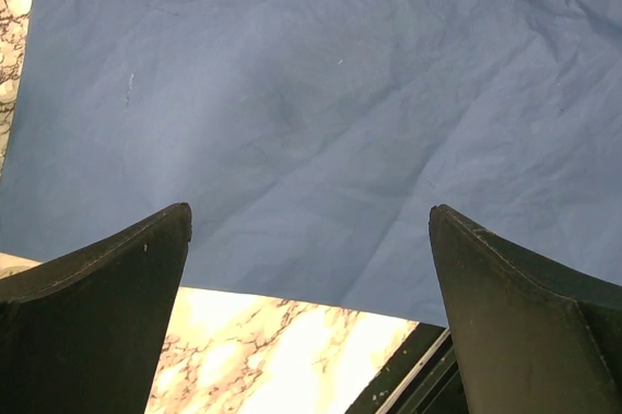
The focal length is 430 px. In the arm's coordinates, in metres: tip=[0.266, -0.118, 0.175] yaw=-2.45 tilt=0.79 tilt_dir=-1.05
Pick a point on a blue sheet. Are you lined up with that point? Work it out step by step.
Blue sheet: at (309, 75)
Spot straight below the gripper: (280, 164)
Gap right in the picture ≈ 0.022 m
Gap up in the picture ≈ 0.062 m
Picture right, in the arm's axes = (cos(yaw), sin(yaw)) = (cos(-2.45), sin(-2.45)) = (-0.770, -0.638)
Picture up, in the arm's axes = (-sin(yaw), cos(yaw)) = (0.638, -0.770)
Move = gap right · picture right + gap up · picture up = 0.022 · (-0.770, -0.638) + 0.062 · (0.638, -0.770) = (0.023, -0.062) m
Target = tip + move = (0.266, -0.118) + (0.023, -0.062) = (0.289, -0.180) m
Length of the move = √(0.023² + (-0.062)²) = 0.066 m
Lined up (within 0.02 m)? 0.066 ≥ 0.02, so no
